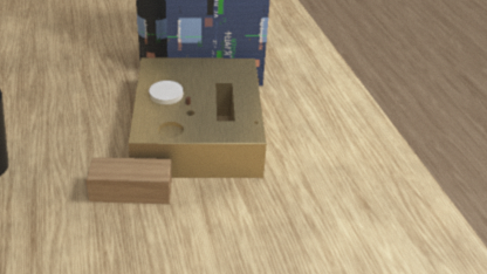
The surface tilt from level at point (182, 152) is 90°.
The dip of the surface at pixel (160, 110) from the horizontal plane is 1°.
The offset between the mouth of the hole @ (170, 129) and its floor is 6 mm.
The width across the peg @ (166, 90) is 43 mm.
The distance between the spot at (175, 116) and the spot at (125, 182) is 110 mm.
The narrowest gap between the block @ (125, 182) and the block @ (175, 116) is 5 mm.
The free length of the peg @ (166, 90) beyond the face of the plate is 7 mm.
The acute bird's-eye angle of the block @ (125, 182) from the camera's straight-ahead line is 87°.
